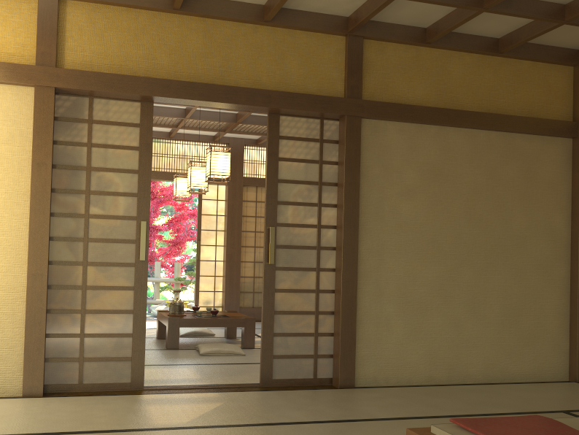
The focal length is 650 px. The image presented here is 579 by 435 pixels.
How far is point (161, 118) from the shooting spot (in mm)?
9078

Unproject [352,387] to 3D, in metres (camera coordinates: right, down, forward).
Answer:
(0.51, 1.39, 5.26)

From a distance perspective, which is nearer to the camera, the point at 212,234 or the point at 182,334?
the point at 182,334

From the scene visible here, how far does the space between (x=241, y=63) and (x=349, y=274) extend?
1903 millimetres

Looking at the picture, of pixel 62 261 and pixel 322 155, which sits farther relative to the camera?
pixel 322 155

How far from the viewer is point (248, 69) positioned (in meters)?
5.17

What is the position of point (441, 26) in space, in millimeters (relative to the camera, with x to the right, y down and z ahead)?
(1237, -1553, 5396)

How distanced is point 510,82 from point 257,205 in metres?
5.47

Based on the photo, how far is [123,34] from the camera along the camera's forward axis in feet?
16.0

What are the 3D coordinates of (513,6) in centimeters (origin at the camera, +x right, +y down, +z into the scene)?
(166, -156, 494)

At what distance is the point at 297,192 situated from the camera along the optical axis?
17.7ft

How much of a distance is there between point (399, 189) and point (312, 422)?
89.9 inches

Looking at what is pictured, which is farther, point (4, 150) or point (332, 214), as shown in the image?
point (332, 214)

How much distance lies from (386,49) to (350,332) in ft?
7.88

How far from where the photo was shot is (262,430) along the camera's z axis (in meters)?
3.80

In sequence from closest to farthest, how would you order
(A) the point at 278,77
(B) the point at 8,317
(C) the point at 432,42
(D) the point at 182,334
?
(B) the point at 8,317 < (A) the point at 278,77 < (C) the point at 432,42 < (D) the point at 182,334

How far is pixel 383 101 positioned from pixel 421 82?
41 centimetres

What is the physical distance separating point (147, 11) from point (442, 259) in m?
3.16

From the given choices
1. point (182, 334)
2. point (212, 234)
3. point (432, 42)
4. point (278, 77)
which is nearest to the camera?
point (278, 77)

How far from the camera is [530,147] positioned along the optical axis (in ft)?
19.7

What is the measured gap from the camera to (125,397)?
4.56 meters

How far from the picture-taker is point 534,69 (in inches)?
238

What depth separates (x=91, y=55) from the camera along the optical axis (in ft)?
15.7
